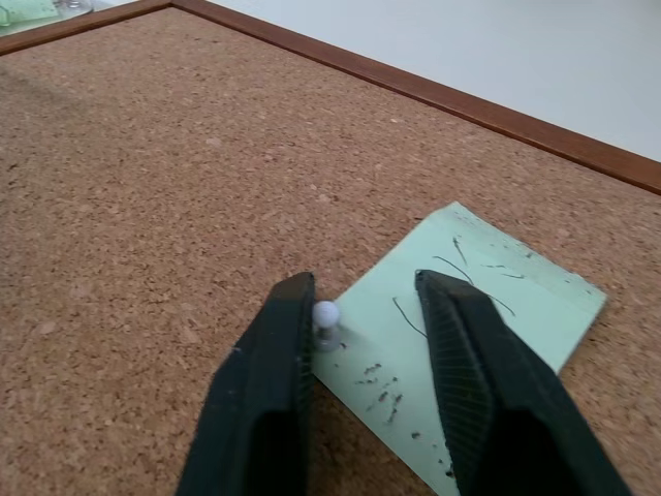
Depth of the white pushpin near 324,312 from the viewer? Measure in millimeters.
The depth is 90 mm.

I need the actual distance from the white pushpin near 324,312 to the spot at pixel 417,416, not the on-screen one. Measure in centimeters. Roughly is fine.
Roughly 3 cm.

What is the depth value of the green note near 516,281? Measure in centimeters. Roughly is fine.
Approximately 11 cm.

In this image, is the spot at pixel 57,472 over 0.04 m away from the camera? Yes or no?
Yes

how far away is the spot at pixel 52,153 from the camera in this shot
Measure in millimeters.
148 mm.

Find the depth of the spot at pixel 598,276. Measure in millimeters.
It's roughly 114 mm from the lens.

